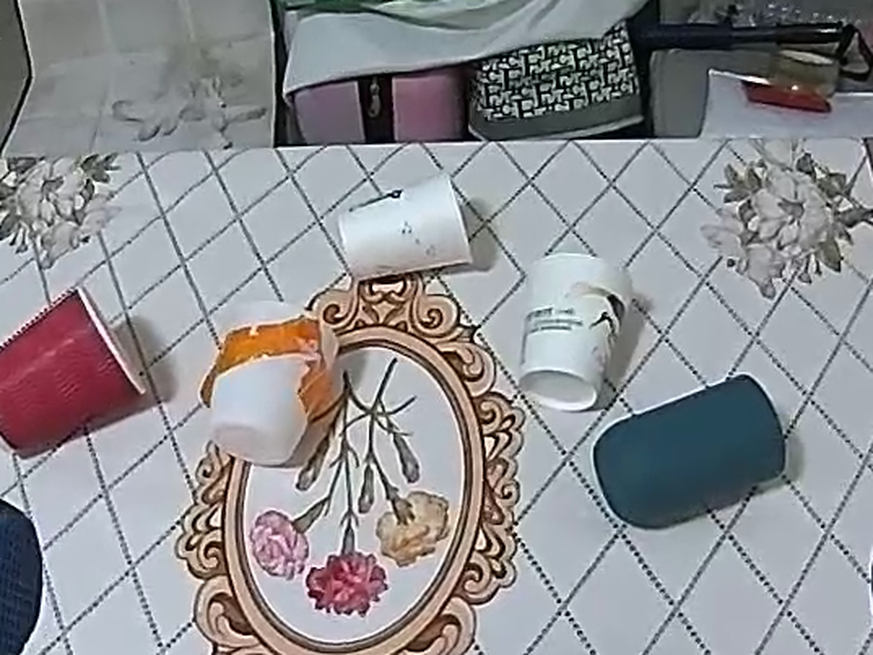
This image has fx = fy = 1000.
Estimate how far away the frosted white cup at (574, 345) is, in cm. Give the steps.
Physical span ≈ 10.8 cm
Endpoints: (569, 409), (582, 252)
Span in pixels = √((582 − 569)² + (409 − 252)²) = 158 px
Depth = focal length × physical span ÷ span in pixels = 1000 × 10.8 ÷ 158 = 68.4 cm
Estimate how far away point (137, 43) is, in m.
1.483
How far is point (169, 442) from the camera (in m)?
0.675
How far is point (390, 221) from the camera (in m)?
0.742
